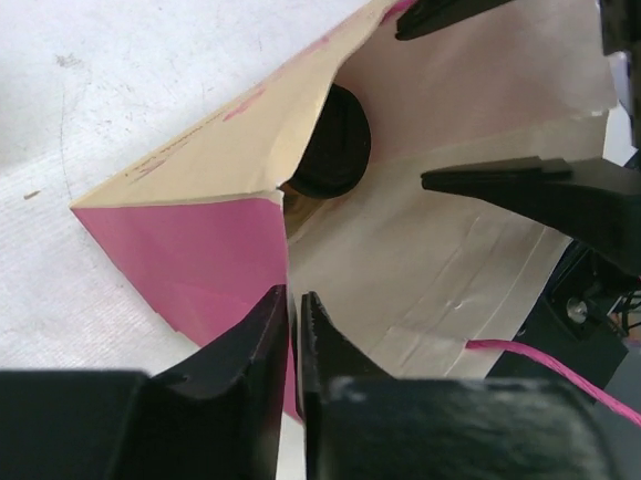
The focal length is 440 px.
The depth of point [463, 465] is 2.9 cm.
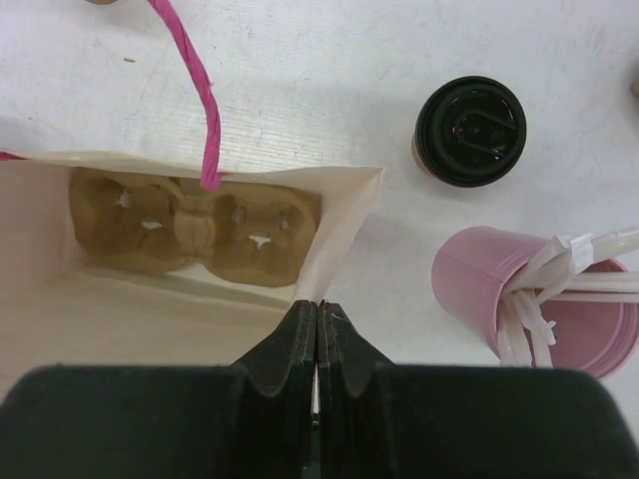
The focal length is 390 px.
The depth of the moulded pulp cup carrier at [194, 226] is 35.8 cm.
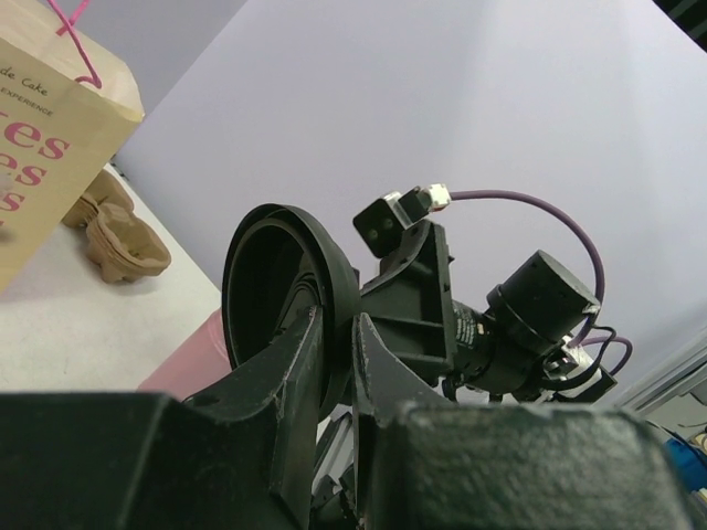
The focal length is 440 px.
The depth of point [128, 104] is 38.0 cm.
